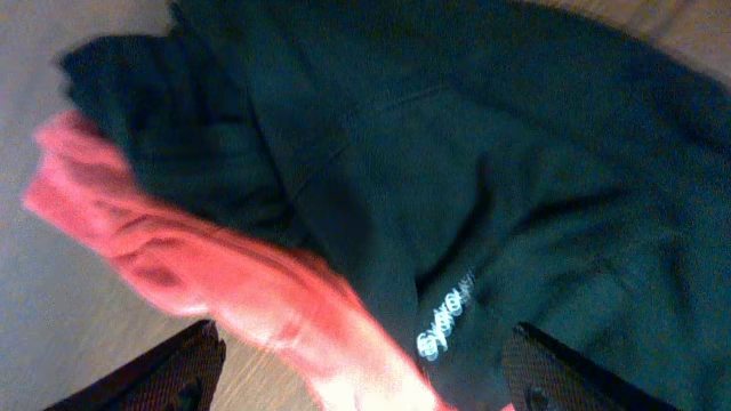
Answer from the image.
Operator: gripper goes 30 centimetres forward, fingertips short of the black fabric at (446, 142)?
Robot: No
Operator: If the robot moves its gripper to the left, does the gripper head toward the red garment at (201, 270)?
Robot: Yes
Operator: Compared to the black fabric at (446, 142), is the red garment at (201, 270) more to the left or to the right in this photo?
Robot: Left
